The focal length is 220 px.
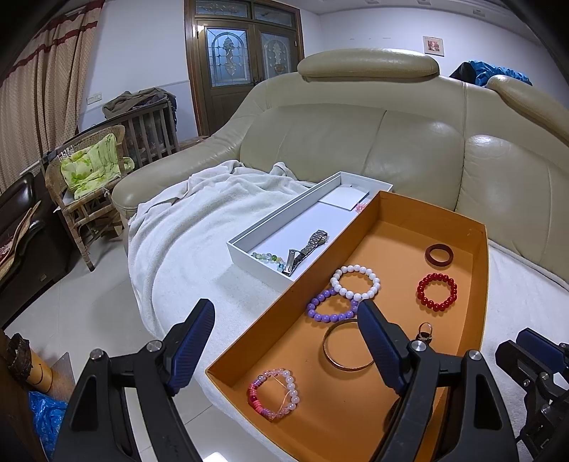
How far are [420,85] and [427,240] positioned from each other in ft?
1.693

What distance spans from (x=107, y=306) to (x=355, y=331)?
3.858 ft

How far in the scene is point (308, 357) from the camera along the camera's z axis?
0.207 m

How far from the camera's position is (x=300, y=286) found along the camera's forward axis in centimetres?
22.8

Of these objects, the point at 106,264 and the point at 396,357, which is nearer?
the point at 396,357

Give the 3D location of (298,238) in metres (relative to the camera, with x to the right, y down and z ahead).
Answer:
(0.023, -0.009, 0.360)

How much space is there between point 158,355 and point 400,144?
0.571m

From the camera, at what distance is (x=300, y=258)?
12.17 inches

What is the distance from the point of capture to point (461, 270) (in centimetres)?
25.0

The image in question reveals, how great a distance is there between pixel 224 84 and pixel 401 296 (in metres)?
3.210

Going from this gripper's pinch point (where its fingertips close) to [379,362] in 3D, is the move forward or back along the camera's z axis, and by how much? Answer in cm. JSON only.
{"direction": "back", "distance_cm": 5.0}

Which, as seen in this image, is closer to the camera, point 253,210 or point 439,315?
point 439,315

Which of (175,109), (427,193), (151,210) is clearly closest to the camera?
(427,193)

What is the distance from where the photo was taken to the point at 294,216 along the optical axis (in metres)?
0.409

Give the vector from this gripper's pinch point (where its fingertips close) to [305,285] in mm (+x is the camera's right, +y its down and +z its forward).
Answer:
(23, 11, 106)

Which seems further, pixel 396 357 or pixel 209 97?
pixel 209 97

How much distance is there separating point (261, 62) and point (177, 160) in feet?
10.229

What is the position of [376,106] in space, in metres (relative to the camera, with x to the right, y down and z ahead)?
(0.280, -0.421, 0.526)

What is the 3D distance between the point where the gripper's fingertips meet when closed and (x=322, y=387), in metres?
0.121

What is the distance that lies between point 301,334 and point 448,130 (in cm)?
58.9

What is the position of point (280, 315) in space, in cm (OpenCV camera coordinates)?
(-0.4, 7.2, 21.5)

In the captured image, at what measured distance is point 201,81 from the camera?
80.03 inches

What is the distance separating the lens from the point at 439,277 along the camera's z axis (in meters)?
0.244

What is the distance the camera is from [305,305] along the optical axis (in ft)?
0.824

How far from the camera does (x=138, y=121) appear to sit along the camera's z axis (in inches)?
50.19

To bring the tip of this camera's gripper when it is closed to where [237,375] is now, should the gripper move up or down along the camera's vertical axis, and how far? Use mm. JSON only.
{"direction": "down", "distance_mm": 99}

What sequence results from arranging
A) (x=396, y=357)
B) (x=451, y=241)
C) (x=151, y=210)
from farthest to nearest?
(x=151, y=210) → (x=451, y=241) → (x=396, y=357)
